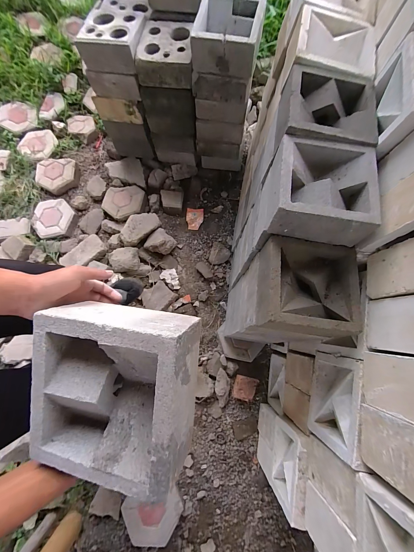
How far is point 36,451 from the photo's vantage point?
0.311 metres

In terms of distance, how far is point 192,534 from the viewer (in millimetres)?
890

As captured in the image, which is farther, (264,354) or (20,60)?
(20,60)

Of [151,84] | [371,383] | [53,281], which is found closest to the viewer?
[53,281]

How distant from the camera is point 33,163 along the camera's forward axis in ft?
4.039

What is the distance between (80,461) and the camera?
0.982ft

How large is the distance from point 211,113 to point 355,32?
0.496 metres

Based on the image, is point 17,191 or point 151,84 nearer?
point 151,84

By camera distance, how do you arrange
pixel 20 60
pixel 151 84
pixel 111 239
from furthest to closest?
pixel 20 60 > pixel 111 239 > pixel 151 84

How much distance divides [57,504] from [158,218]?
3.988 ft

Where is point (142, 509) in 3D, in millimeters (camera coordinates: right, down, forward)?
(-233, 853, 868)

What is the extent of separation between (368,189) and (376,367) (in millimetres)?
358

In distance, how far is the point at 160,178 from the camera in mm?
1236

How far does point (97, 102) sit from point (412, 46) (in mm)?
1044

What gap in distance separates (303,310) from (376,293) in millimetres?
153

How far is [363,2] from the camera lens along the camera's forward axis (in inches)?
28.13

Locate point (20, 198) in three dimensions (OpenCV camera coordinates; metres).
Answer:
(-0.938, -0.389, 1.200)

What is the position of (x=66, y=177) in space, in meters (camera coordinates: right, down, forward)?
(-0.718, -0.505, 1.215)

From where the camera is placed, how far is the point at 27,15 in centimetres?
137.0

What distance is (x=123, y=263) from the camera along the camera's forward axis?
1.110 meters

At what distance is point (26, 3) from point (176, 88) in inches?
55.05

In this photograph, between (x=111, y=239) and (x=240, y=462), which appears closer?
(x=240, y=462)

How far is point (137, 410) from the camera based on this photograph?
12.75 inches
